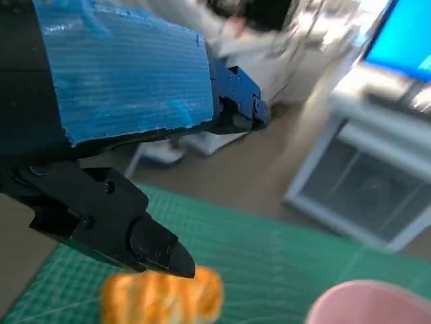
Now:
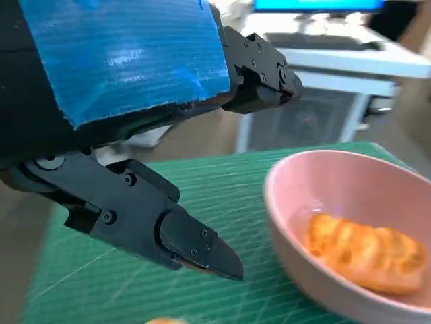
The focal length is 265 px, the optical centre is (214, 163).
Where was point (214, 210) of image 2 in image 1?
[236, 291]
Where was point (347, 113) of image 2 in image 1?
[429, 202]
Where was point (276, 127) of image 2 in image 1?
[338, 185]
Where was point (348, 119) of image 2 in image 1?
[427, 208]
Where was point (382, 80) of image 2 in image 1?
out of view
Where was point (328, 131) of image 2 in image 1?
[398, 212]
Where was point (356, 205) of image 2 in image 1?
out of view
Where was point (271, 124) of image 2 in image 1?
[333, 180]
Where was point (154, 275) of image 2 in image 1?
out of view
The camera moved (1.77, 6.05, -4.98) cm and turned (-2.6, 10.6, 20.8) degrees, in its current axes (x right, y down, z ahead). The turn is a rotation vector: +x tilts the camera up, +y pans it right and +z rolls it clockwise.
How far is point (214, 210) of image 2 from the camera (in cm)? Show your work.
Same point in image 1: (236, 291)
Lens distortion: small
With the camera's turn undone = (236, 291) rotated by (2.6, -10.6, -20.8) degrees = (229, 268)
Shift in y = 268 - 210 = 58 px
Pixels from centre = 268 - 163 = 105 px
Depth = (focal length * move down - pixels from centre * move ahead) / shift = (265 * 6.05 - 105 * (-4.98)) / 58 = (1603.25 - (-522.9)) / 58 = 2126.15 / 58 = 36.7 cm
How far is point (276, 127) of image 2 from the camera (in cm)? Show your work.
Same point in image 1: (338, 185)
Lens distortion: small
With the camera's turn undone = (338, 185) rotated by (2.6, -10.6, -20.8) degrees = (281, 138)
Shift in y = 138 - 127 = 11 px
Pixels from centre = 138 - 163 = -25 px
Depth = (focal length * move down - pixels from centre * move ahead) / shift = (265 * 6.05 - (-25) * (-4.98)) / 11 = (1603.25 - 124.5) / 11 = 1478.75 / 11 = 134.4 cm
